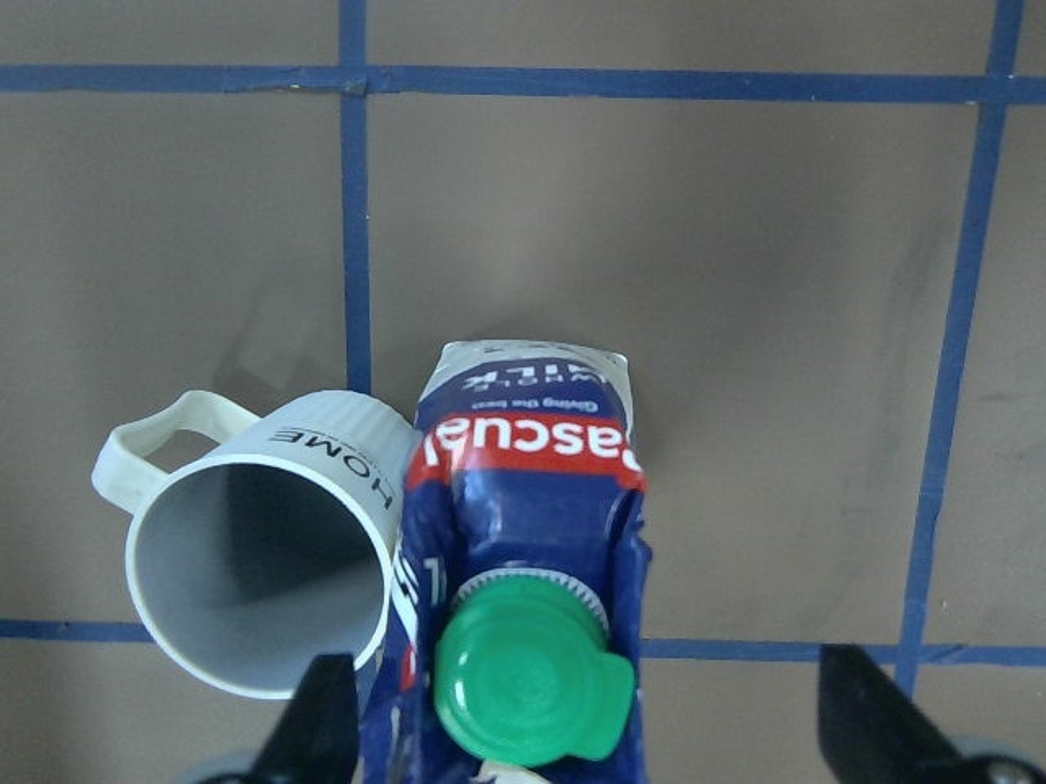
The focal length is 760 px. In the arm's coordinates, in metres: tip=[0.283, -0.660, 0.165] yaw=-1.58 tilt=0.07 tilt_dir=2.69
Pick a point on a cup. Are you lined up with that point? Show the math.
Cup: pixel (259, 559)
Spot straight below the gripper: (582, 665)
Gap right in the image ≈ -0.120 m
Gap up in the image ≈ -0.026 m, ignoring height (the point only appears above the landing spot because of the viewpoint)
Image right, in the arm's axes = (cos(yaw), sin(yaw)) = (cos(-1.58), sin(-1.58)) = (-0.009, -1.000)
Image up, in the arm's axes = (-sin(yaw), cos(yaw)) = (1.000, -0.009)
Move = gap right · image right + gap up · image up = -0.120 · (-0.009, -1.000) + (-0.026) · (1.000, -0.009) = (-0.025, 0.120) m
Target = tip + move = (0.283, -0.660) + (-0.025, 0.120) = (0.258, -0.540) m
Distance to move = √((-0.025)² + 0.120²) = 0.123 m
Lined up (within 0.02 m)? 0.123 ≥ 0.02, so no
